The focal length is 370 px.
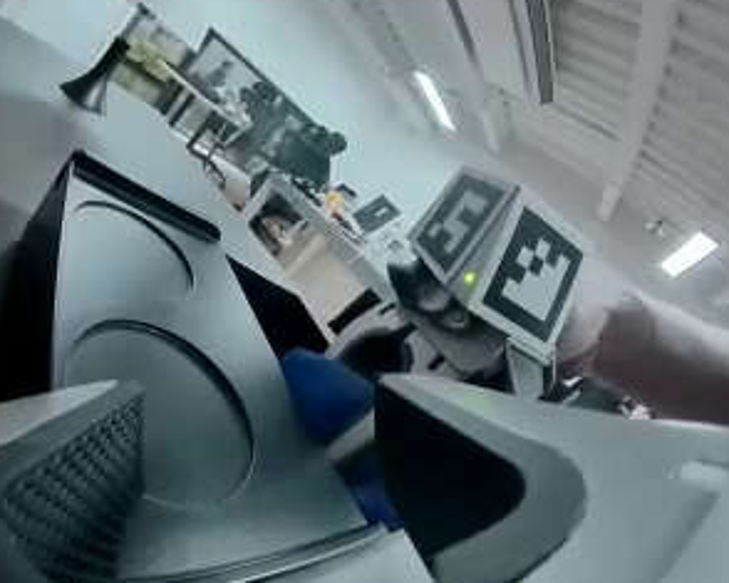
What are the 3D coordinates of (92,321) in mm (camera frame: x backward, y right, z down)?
(-131, -108, 18)

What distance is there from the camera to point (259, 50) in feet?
10.997

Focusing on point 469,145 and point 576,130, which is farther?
point 469,145

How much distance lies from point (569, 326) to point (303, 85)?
4478 mm

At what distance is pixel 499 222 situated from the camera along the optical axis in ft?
0.604

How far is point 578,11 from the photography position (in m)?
2.184

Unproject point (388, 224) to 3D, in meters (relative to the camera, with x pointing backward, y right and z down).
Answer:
(-2.116, 0.137, -0.365)

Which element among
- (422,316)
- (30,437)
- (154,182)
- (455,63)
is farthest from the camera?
(455,63)

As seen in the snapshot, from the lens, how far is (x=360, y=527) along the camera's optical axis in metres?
0.179

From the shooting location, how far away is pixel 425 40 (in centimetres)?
353.2

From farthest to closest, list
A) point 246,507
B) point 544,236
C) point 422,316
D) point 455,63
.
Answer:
point 455,63, point 422,316, point 544,236, point 246,507

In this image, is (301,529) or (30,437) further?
(301,529)

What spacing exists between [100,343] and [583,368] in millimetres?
278

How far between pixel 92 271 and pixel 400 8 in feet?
13.614

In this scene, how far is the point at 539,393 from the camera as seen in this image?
0.729 ft

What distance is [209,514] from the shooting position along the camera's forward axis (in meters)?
0.119

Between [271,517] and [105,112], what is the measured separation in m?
0.686

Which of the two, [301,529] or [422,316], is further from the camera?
[422,316]

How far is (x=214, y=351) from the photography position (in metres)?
0.188

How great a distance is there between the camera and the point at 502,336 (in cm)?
19.6

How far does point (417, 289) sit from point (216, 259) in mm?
145

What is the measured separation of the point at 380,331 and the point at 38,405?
20.9 cm

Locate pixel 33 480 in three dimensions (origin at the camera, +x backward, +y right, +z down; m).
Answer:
(-0.058, -0.062, 0.044)
